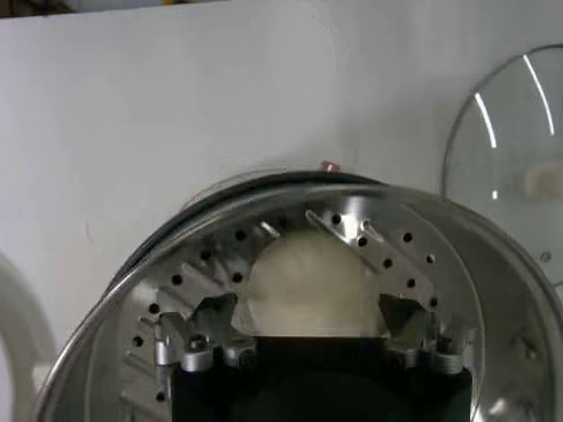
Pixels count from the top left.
Say the depth of the point at (217, 68).
A) 0.173 meters
B) 0.082 meters
C) 0.767 meters
D) 0.364 meters

D

Say the depth of the point at (219, 219).
A) 0.290 meters
B) 0.171 meters
C) 0.101 meters

B

Say the depth of the point at (112, 163).
A) 0.116 meters
B) 0.203 meters
C) 0.356 meters

C

Say the depth of the point at (262, 173).
A) 0.177 meters
B) 0.564 meters
C) 0.260 meters
D) 0.383 meters

D

Say the depth of the point at (388, 45).
A) 0.194 meters
B) 0.095 meters
C) 0.047 meters
D) 0.394 meters

D

Say the depth of the point at (368, 86).
A) 0.281 meters
B) 0.396 meters
C) 0.784 meters
D) 0.557 meters

B

